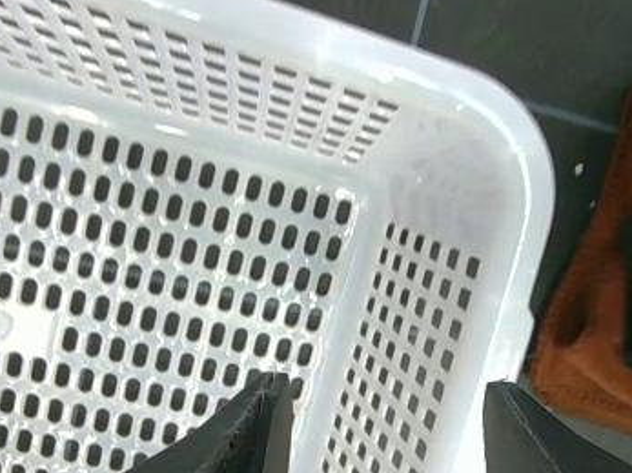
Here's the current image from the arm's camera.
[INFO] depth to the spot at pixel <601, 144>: 309 millimetres.
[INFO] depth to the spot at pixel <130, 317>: 304 millimetres.
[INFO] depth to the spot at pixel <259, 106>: 252 millimetres.
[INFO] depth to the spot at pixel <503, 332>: 208 millimetres.
